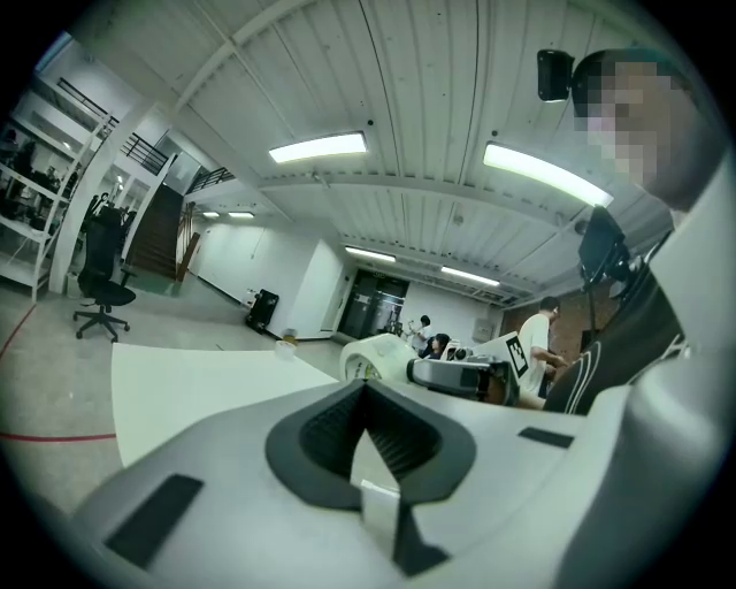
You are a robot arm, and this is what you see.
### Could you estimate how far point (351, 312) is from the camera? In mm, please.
Around 3998 mm

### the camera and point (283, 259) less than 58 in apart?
No

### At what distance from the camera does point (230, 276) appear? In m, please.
Around 3.323 m

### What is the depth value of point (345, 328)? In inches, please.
Around 156.2 in

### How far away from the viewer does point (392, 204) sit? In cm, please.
Around 215.7 cm

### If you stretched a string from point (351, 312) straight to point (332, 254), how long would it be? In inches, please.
Around 54.2 in

